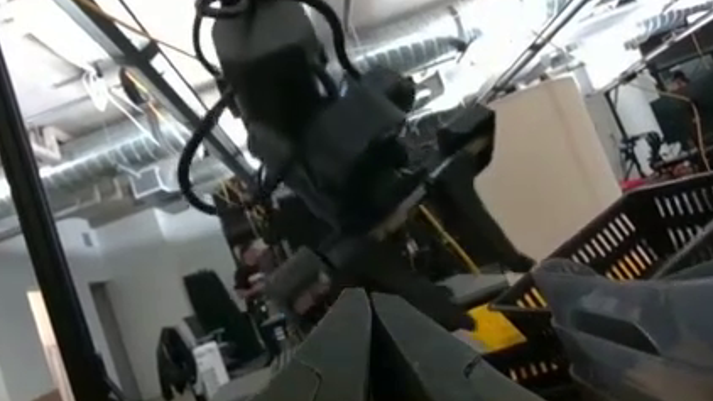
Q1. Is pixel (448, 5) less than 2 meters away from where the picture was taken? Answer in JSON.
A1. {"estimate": false}

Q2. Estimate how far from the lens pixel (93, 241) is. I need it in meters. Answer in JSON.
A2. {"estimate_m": 4.54}

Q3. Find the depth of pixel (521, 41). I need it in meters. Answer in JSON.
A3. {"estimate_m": 4.30}

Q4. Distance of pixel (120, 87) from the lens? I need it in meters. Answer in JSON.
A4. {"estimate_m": 3.44}

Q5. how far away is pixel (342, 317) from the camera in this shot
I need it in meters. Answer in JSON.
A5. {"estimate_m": 0.09}

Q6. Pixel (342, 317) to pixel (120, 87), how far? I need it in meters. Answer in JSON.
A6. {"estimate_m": 3.76}

